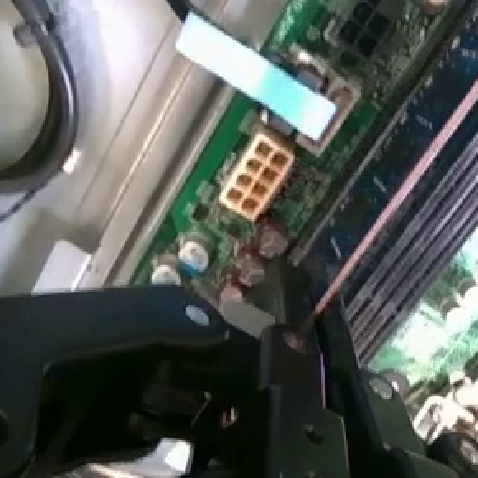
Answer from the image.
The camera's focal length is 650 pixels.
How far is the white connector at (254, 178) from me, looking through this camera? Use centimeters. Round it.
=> Around 15 cm.
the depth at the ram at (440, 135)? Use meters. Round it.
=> About 0.13 m from the camera.
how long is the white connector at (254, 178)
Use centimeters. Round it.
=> around 2 cm
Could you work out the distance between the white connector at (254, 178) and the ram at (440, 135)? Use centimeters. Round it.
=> About 4 cm, straight-line.
